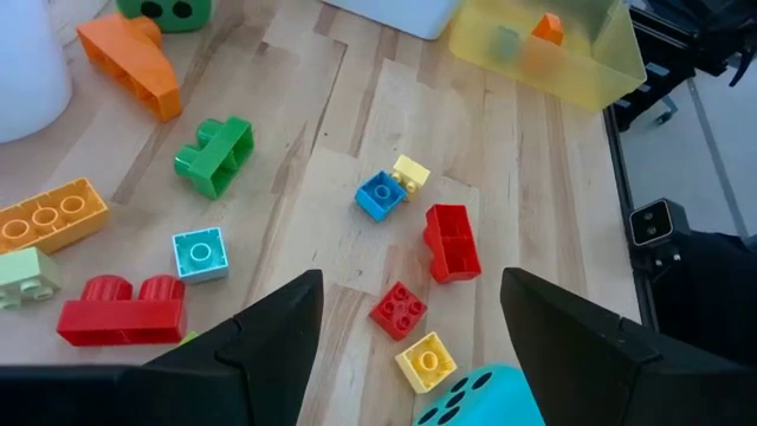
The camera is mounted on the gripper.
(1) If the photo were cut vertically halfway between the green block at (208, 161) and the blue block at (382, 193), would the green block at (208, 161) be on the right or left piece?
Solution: left
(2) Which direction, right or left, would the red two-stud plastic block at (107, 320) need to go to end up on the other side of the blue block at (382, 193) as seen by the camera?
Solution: right
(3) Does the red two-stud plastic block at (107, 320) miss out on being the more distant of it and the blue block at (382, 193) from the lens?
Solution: yes
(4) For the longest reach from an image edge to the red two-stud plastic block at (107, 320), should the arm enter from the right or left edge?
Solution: right
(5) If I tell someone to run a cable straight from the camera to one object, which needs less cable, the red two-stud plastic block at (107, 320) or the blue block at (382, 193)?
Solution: the red two-stud plastic block
